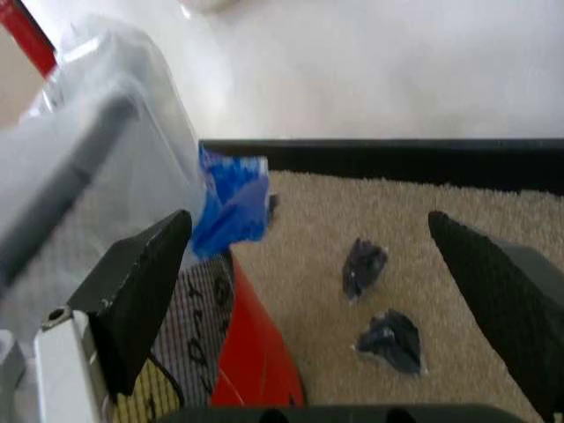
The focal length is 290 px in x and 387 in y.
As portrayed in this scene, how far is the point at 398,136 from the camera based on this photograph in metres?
0.34

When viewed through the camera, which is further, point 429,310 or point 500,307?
point 429,310

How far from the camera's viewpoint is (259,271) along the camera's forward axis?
411mm

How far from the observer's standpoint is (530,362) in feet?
0.24

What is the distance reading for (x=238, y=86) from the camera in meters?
0.45

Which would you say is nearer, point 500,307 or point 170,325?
point 500,307

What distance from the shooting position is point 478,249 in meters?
0.09

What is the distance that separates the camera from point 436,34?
0.26m

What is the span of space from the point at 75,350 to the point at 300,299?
0.31m

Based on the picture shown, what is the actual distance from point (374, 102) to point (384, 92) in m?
0.02

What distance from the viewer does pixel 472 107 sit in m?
0.28

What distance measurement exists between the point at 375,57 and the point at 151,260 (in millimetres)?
287

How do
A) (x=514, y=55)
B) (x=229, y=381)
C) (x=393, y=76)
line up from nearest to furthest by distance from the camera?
(x=229, y=381), (x=514, y=55), (x=393, y=76)

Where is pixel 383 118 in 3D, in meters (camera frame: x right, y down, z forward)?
(0.124, -0.085, 0.339)

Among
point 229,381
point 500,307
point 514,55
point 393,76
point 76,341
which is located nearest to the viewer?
point 76,341

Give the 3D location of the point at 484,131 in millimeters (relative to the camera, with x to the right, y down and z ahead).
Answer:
(206, -62, 285)

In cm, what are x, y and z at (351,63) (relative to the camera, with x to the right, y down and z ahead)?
(8.0, -12.6, 32.0)

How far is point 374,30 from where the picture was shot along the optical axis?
0.934 ft

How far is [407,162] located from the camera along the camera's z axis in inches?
13.68

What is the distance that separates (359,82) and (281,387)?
10.06 inches

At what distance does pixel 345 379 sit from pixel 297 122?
0.27 m

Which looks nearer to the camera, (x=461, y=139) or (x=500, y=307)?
(x=500, y=307)

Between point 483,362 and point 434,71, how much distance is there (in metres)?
0.20
